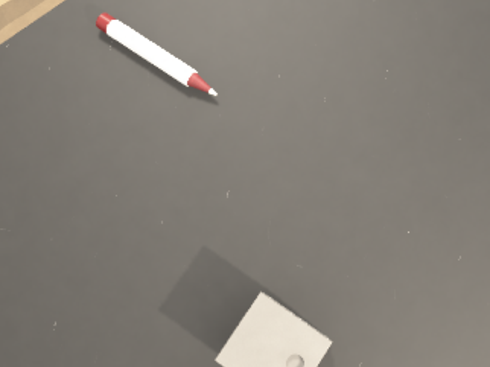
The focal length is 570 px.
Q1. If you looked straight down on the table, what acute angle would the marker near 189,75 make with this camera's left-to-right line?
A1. 35°

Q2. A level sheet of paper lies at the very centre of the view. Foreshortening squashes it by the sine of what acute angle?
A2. 78°

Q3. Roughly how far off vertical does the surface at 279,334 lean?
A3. 90°

